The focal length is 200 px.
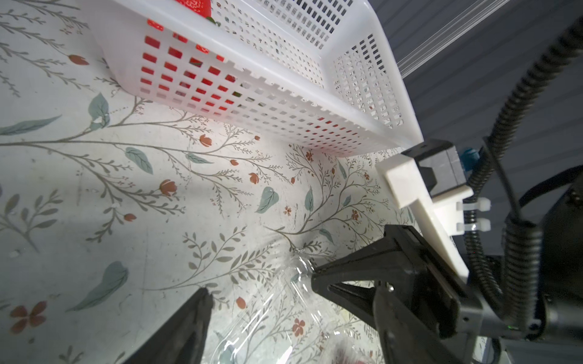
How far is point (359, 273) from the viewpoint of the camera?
15.4 centimetres

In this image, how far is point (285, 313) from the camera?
0.601ft

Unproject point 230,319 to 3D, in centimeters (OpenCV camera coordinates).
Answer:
(-4.6, 9.7, 15.4)

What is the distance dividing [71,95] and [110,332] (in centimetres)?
14.4

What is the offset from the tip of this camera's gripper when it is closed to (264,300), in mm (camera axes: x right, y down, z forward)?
(-23, 44, 80)

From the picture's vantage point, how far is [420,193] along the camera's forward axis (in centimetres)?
12.7

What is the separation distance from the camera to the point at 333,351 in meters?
0.202

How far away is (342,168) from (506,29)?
0.604 metres

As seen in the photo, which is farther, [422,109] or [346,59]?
[422,109]

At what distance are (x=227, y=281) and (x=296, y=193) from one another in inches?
4.48

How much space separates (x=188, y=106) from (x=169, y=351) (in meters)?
0.157

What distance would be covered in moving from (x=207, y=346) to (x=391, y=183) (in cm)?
16.0

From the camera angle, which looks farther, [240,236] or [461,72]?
[461,72]

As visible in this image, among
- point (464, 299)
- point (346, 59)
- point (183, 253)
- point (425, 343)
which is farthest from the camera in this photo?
point (346, 59)

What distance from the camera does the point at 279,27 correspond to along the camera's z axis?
0.314 m

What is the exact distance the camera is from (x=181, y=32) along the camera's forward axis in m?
0.085

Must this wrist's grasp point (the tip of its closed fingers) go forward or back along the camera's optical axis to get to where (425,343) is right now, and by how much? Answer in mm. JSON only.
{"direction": "back", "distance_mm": 32}

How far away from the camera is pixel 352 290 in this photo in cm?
17.7

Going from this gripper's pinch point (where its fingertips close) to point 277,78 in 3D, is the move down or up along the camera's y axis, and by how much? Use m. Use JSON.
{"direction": "up", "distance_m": 0.104}

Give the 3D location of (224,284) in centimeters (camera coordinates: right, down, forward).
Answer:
(-5.2, 7.5, 15.9)

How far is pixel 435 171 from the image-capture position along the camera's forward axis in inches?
4.89

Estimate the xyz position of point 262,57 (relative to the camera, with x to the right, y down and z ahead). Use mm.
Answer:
(-15, -61, 107)

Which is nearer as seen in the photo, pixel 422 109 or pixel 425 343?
pixel 425 343

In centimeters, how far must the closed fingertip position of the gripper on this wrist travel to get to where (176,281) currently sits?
9.2

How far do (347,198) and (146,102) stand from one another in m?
0.256

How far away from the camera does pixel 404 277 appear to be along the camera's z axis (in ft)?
0.460

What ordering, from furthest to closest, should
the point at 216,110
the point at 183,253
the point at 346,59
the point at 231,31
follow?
the point at 346,59, the point at 231,31, the point at 216,110, the point at 183,253
